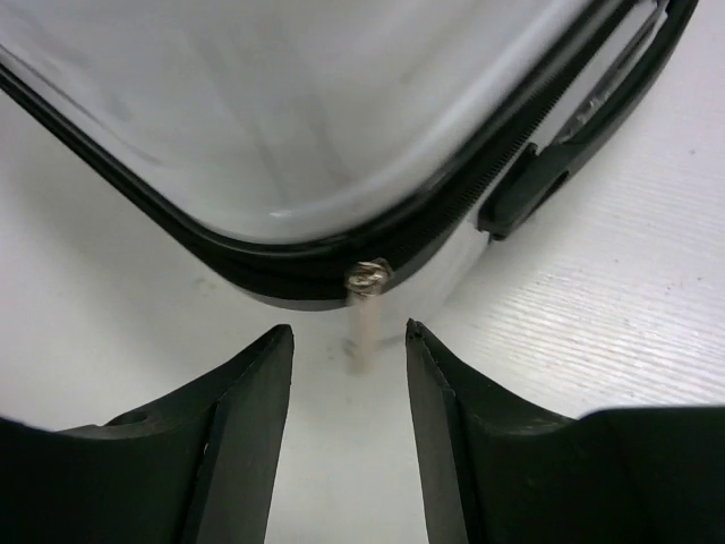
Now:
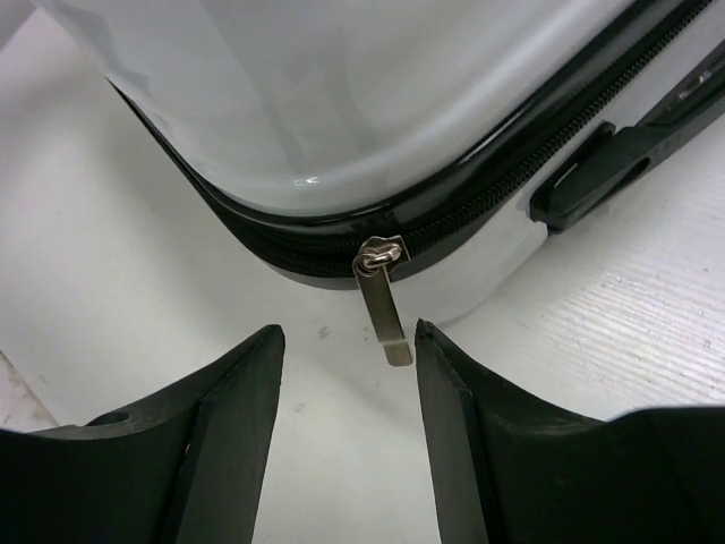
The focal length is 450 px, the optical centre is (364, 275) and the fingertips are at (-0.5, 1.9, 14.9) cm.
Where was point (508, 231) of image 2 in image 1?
[459, 243]
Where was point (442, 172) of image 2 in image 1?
[417, 194]
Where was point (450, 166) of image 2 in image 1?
[419, 189]
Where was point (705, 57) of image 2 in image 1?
[594, 86]
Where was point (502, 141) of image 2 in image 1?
[464, 164]
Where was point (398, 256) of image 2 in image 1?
[384, 271]
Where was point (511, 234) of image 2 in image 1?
[462, 245]
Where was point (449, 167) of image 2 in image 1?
[419, 190]
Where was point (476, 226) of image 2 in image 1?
[445, 238]
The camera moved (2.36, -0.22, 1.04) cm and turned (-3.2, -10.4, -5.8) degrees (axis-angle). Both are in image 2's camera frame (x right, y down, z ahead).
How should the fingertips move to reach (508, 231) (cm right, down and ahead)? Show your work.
In image 1: (459, 243)
Lens distortion: small
Corrected for the turn = (459, 243) rotated by (3.2, 10.4, 5.8) degrees = (554, 230)
Parallax in x = 554 - 508 = 46 px
Pixels from centre = 554 - 364 = 190 px
Depth = (focal length × move right - pixels from centre × move ahead) / parallax = (450 × 2.36 - 190 × 1.04) / 46 = (1062 - 197.6) / 46 = 864.4 / 46 = 18.8 cm
Right of the camera = (x - centre x) × depth / focal length = (508 - 364) × 18.8 / 450 = 6.0 cm
Down from the camera = (y - centre y) × depth / focal length = (231 - 275) × 18.8 / 450 = -1.8 cm
From the fingertips = (right, down, depth) - fingertips = (6.0, -1.8, 18.8) - (-0.5, 1.9, 14.9) = (6.5, -3.7, 3.9) cm
Between the fingers? no
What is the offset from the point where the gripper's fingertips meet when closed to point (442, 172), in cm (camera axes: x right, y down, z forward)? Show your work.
In image 1: (417, 194)
Lens distortion: small
Corrected for the turn = (417, 194) rotated by (3.2, 10.4, 5.8) degrees = (513, 174)
Parallax in x = 513 - 442 = 71 px
Pixels from centre = 513 - 364 = 149 px
Depth = (focal length × move right - pixels from centre × move ahead) / parallax = (450 × 2.36 - 149 × 1.04) / 71 = (1062 - 154.96) / 71 = 907.04 / 71 = 12.8 cm
Right of the camera = (x - centre x) × depth / focal length = (442 - 364) × 12.8 / 450 = 2.2 cm
Down from the camera = (y - centre y) × depth / focal length = (172 - 275) × 12.8 / 450 = -2.9 cm
From the fingertips = (right, down, depth) - fingertips = (2.2, -2.9, 12.8) - (-0.5, 1.9, 14.9) = (2.7, -4.8, -2.1) cm
Between the fingers? no
